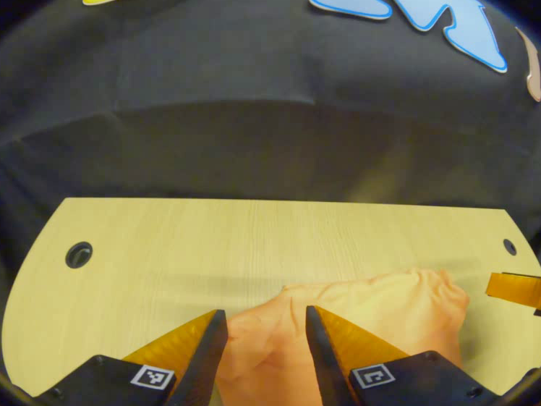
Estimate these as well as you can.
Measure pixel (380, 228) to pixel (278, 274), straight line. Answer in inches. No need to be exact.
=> Somewhere around 9 in.
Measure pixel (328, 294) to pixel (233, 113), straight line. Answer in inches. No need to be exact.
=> Somewhere around 13 in.
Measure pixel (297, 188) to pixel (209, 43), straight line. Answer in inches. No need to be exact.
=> Somewhere around 12 in.
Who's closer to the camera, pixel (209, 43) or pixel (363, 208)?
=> I'd say pixel (209, 43).
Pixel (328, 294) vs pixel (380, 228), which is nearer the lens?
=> Closer: pixel (328, 294)
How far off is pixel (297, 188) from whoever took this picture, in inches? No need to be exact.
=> 15 in.
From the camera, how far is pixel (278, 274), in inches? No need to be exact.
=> 12 in or so.
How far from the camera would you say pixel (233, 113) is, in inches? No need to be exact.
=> Depth: 12 in.
